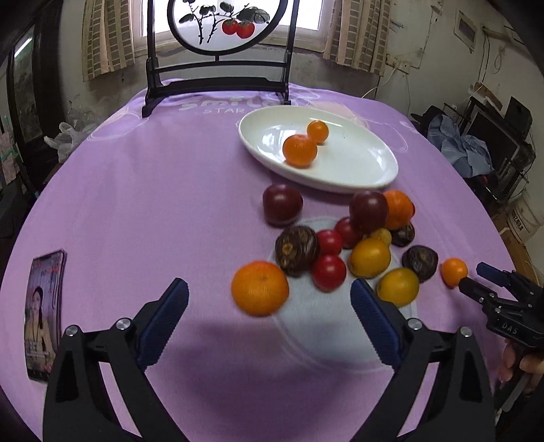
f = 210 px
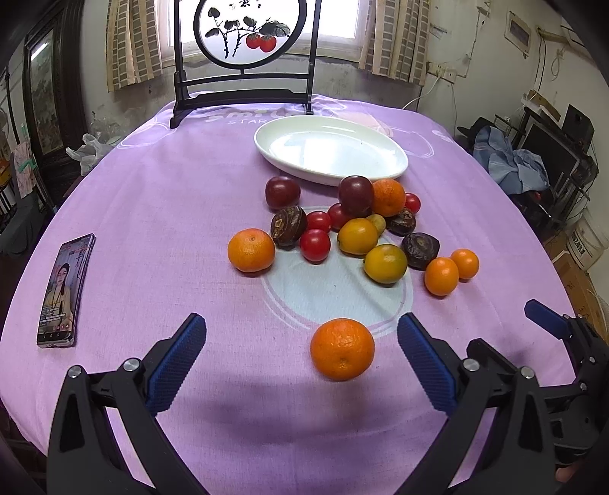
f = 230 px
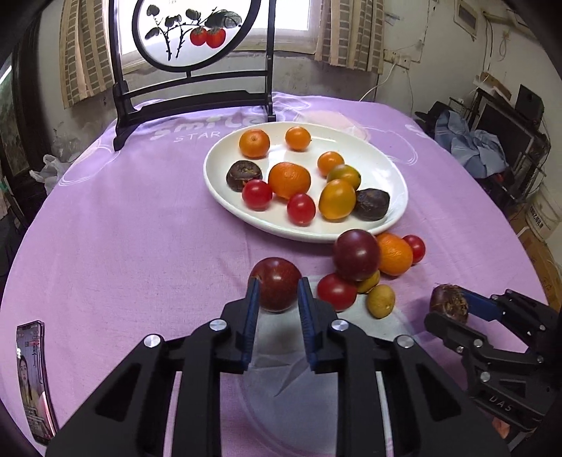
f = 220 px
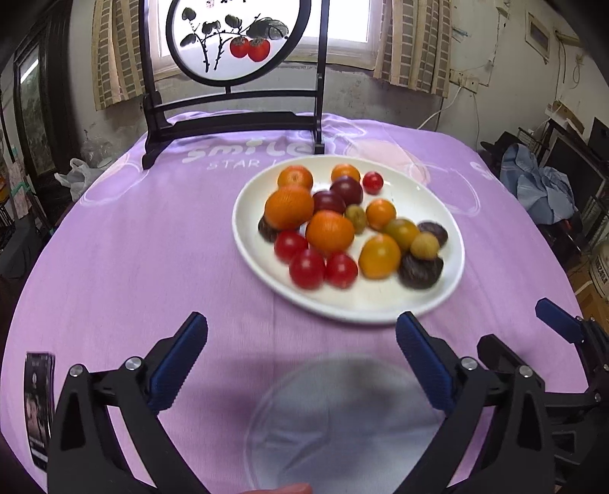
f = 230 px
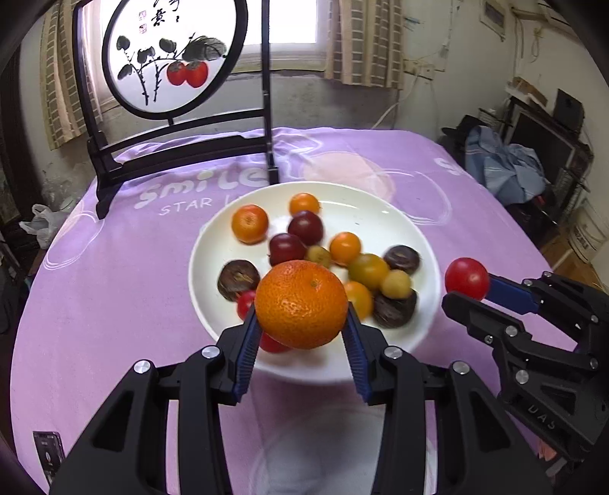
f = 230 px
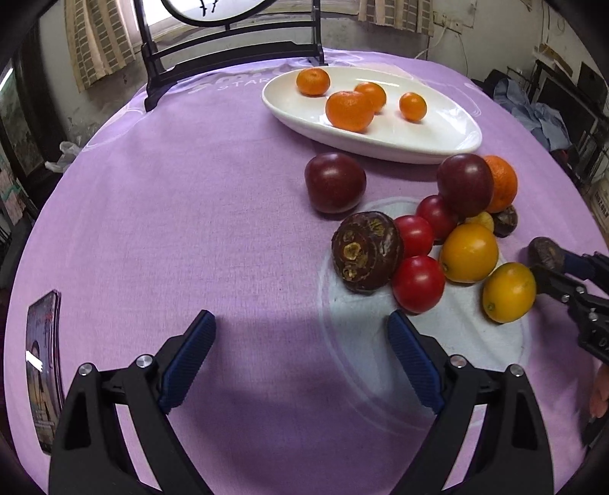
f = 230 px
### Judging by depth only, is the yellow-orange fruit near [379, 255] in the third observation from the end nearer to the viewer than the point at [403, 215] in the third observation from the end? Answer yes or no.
Yes

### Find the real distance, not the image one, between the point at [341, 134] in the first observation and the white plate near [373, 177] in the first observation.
Around 13.5 cm

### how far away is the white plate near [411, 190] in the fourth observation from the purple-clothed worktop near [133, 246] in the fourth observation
Around 37.0 cm

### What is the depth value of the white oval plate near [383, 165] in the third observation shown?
Around 27.9 cm

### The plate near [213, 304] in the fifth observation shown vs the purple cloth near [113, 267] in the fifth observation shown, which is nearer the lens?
The plate

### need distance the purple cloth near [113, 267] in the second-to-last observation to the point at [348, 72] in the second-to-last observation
Around 85.0 cm

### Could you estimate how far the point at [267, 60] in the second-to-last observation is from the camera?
Around 27.2 cm

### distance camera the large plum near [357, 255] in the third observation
Around 14.0 cm

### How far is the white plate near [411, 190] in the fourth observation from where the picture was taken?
Around 29.3 cm

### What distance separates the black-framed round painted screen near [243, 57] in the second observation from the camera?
Around 40.8 cm

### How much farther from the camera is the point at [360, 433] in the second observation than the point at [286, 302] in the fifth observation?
3.6 cm

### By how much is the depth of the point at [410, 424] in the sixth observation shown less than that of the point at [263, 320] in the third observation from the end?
10.3 cm

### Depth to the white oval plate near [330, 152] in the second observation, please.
Around 37.8 cm

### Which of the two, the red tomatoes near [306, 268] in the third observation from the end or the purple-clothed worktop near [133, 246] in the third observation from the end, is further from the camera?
The purple-clothed worktop

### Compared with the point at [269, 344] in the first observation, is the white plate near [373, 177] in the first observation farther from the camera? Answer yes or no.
Yes

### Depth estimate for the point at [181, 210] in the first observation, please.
Around 21.4 cm

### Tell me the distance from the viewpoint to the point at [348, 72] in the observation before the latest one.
Around 62.4 cm

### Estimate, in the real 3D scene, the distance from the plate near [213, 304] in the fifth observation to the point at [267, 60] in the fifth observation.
Around 35.4 cm

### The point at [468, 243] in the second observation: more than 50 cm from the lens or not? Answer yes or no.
No

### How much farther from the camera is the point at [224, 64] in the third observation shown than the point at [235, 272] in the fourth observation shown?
54.8 cm

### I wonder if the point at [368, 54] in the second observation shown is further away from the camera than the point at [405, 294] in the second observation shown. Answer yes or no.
Yes

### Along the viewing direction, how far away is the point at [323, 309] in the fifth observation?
Around 9.4 cm

